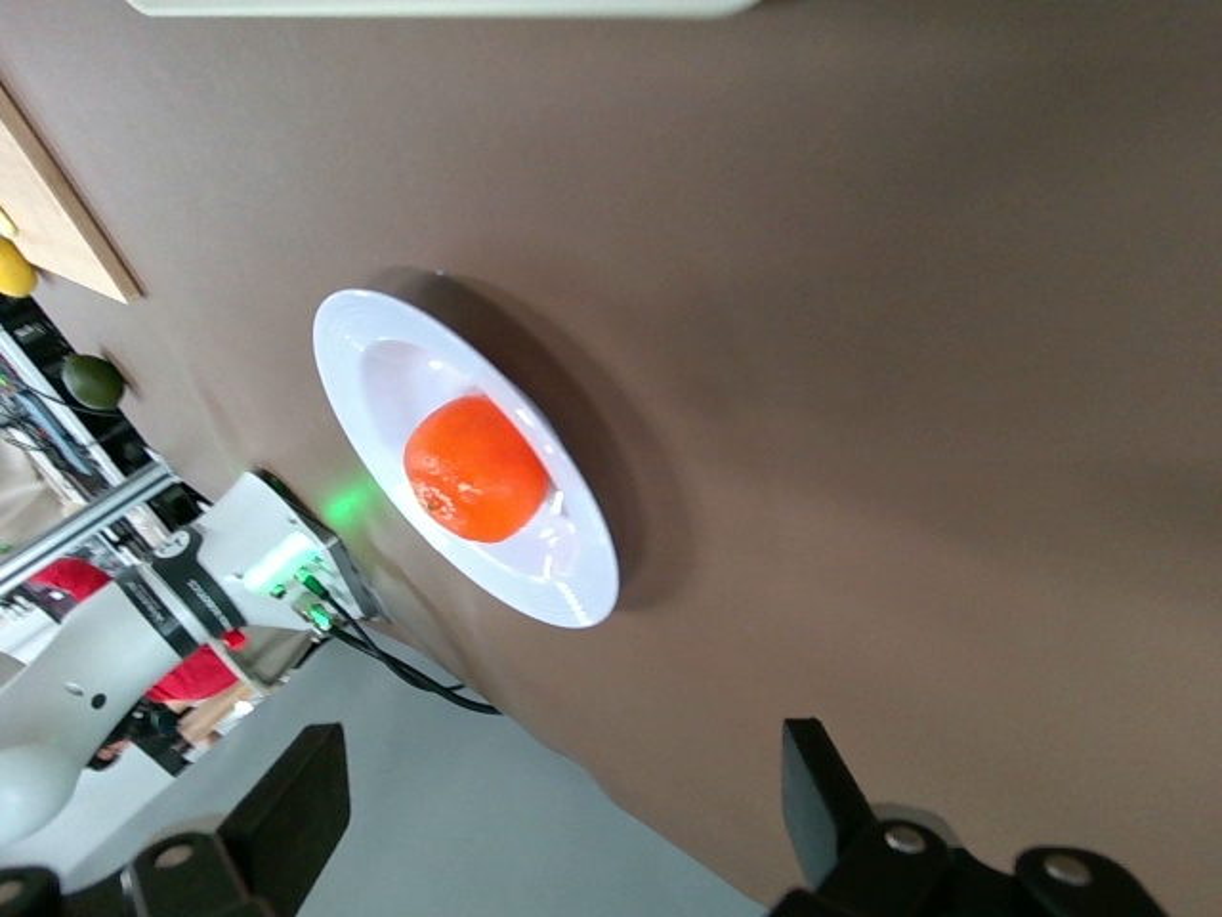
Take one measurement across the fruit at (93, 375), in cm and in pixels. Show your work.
Real span ≈ 7.3 cm
Edges: (86, 406), (98, 358)
Apparent span = √((98 - 86)² + (406 - 358)²) = 49 px
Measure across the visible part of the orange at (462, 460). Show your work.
Real span ≈ 7.0 cm
Edges: (425, 419), (521, 525)
Apparent span = √((521 - 425)² + (525 - 419)²) = 143 px
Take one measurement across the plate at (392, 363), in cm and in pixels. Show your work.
Real span ≈ 21.2 cm
Edges: (319, 312), (613, 606)
Apparent span = √((613 - 319)² + (606 - 312)²) = 416 px
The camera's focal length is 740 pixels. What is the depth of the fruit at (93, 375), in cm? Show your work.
Distance = focal length × real span / apparent span = 740 × 7.3 / 49 = 110.2 cm
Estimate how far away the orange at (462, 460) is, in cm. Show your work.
Distance = focal length × real span / apparent span = 740 × 7.0 / 143 = 36.2 cm
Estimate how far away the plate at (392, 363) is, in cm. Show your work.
Distance = focal length × real span / apparent span = 740 × 21.2 / 416 = 37.7 cm
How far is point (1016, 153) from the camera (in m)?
0.17
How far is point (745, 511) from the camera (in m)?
0.31
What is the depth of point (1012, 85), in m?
0.16
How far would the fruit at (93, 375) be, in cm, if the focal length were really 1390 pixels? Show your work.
Distance = focal length × real span / apparent span = 1390 × 7.3 / 49 = 207.1 cm
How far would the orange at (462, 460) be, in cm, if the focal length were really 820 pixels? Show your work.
Distance = focal length × real span / apparent span = 820 × 7.0 / 143 = 40.1 cm
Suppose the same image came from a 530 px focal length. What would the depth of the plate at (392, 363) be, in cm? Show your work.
Distance = focal length × real span / apparent span = 530 × 21.2 / 416 = 27.0 cm
